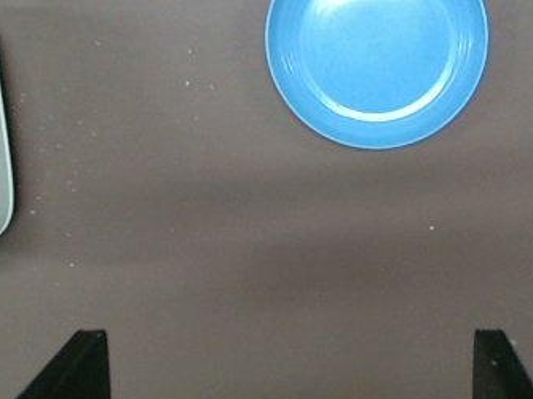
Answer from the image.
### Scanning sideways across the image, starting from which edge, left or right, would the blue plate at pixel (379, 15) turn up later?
Left.

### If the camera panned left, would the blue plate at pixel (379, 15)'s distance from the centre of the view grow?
Yes.

